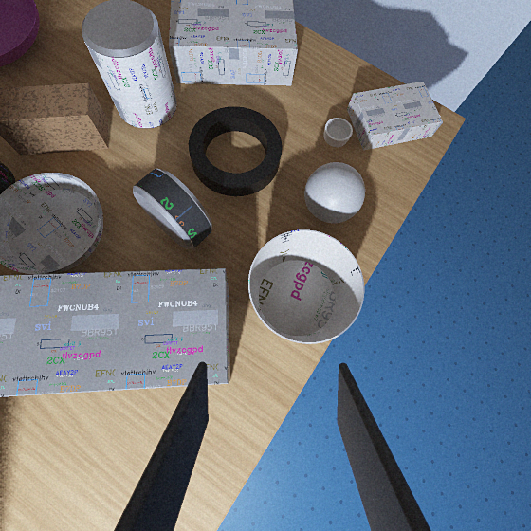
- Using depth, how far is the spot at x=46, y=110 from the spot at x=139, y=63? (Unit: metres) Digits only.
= 0.114
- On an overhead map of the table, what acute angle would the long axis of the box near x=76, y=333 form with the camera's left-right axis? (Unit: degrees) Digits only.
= 3
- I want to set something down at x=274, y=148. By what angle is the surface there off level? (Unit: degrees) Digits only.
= 0
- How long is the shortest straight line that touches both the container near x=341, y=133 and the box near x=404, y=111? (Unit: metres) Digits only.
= 0.011
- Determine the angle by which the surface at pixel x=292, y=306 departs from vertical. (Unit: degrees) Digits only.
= 90
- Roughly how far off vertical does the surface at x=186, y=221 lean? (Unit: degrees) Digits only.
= 43
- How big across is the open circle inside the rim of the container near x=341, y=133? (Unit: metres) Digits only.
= 0.030
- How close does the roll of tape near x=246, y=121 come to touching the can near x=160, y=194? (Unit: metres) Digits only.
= 0.040
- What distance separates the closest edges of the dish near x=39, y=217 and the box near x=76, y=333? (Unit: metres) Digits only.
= 0.014
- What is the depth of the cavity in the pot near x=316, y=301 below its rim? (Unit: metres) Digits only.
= 0.058
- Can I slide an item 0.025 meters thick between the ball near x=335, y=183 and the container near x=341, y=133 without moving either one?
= Yes
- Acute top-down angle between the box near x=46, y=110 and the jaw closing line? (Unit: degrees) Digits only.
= 8
